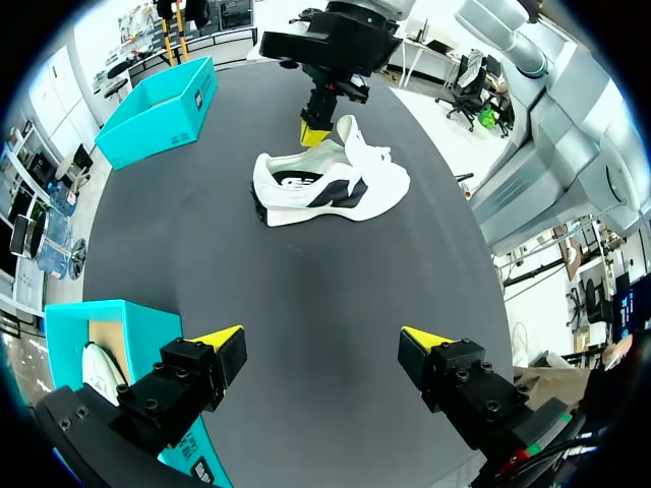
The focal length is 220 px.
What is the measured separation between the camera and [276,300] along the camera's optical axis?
317 millimetres

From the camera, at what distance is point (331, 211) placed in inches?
14.46

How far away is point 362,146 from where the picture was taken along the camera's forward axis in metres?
0.29

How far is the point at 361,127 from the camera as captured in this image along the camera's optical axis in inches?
19.76

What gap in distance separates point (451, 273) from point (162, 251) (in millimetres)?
557

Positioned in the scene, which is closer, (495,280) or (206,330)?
(206,330)

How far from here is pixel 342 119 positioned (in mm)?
279

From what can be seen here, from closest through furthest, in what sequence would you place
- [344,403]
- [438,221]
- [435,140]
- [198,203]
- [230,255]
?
[344,403] < [230,255] < [198,203] < [438,221] < [435,140]

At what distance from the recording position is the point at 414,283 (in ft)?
1.17

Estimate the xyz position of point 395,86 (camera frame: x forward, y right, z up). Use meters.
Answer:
(2.186, 0.965, 2.198)

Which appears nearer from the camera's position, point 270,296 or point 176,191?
point 270,296

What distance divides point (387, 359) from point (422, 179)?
40.0cm

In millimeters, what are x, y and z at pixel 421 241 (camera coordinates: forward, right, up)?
(390, 190, 15)

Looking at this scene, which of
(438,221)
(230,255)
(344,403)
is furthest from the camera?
(438,221)

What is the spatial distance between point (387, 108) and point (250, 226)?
575 mm

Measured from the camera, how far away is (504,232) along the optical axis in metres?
0.61

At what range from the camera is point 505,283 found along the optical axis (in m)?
1.16

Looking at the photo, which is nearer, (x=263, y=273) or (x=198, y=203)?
(x=263, y=273)

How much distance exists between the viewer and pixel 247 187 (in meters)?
0.39

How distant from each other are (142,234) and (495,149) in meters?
3.59

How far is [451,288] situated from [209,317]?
0.43 meters

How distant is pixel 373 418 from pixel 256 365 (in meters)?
0.21

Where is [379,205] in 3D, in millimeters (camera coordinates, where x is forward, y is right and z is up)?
(376, 102, 78)
